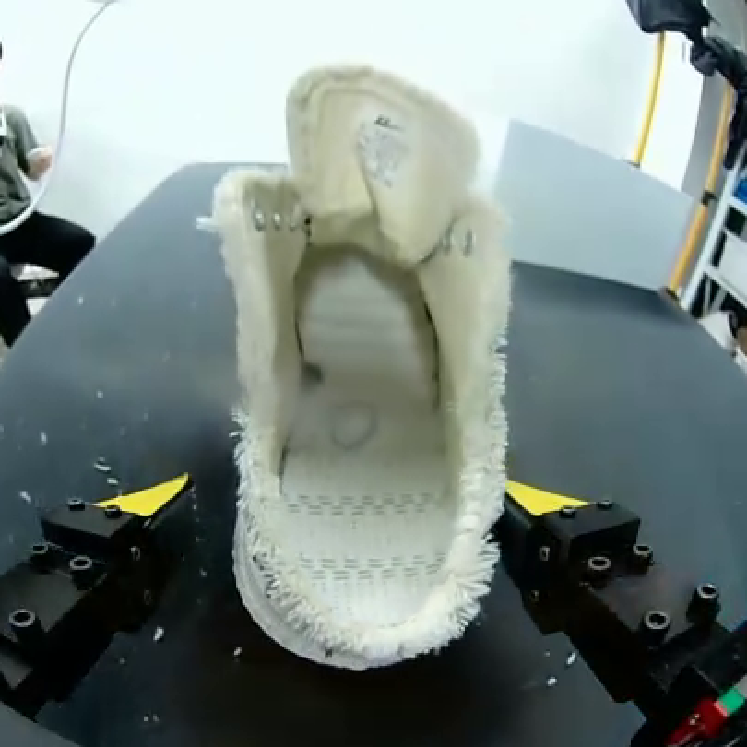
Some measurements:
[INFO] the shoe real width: 75 mm
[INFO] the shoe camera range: 142 mm
